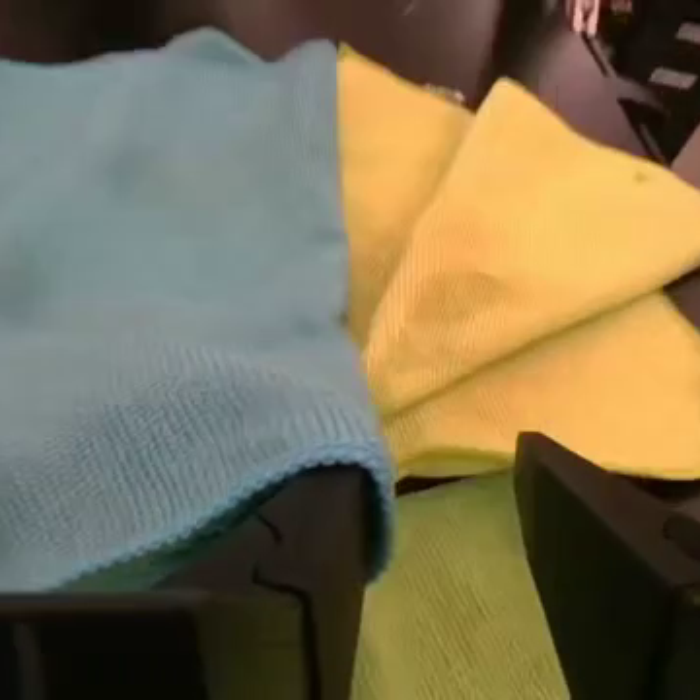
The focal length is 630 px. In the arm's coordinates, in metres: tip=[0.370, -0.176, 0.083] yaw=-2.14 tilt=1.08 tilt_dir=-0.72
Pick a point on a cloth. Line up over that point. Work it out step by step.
Cloth: pixel (527, 232)
Going straight down, the gripper lands at: (363, 592)
Gap right in the image ~ 0.067 m
Gap up in the image ~ 0.157 m
Image right, in the arm's axes = (cos(yaw), sin(yaw)) = (cos(-2.14), sin(-2.14)) = (-0.539, -0.842)
Image up, in the arm's axes = (-sin(yaw), cos(yaw)) = (0.842, -0.539)
Move = gap right * image right + gap up * image up = 0.067 * (-0.539, -0.842) + 0.157 * (0.842, -0.539) = (0.096, -0.141) m
Target = tip + move = (0.370, -0.176) + (0.096, -0.141) = (0.466, -0.317) m
Distance to move = sqrt(0.096**2 + (-0.141)**2) = 0.171 m
Lined up before the move (within 0.02 m)? 0.171 >= 0.02, so no
